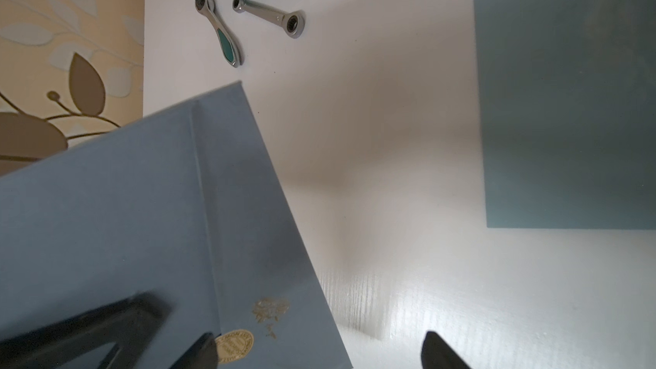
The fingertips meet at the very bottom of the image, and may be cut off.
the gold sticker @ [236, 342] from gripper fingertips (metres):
0.067
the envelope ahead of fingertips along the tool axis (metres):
0.022
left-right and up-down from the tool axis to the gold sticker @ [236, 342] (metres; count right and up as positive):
-0.044, -0.039
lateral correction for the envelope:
left
